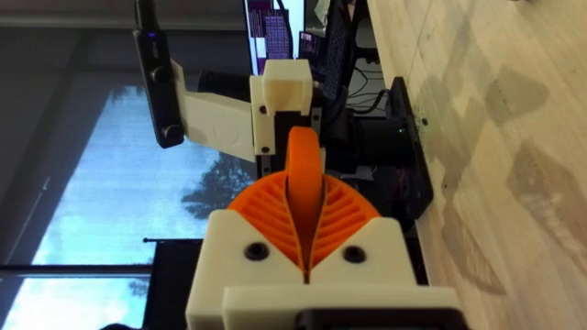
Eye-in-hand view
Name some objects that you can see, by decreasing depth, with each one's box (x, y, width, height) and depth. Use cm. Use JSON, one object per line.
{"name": "computer monitor", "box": [298, 32, 29, 51], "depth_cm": 188.7}
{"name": "computer monitor", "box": [243, 0, 62, 75], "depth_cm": 182.6}
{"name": "black keyboard", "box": [324, 7, 25, 94], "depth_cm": 98.0}

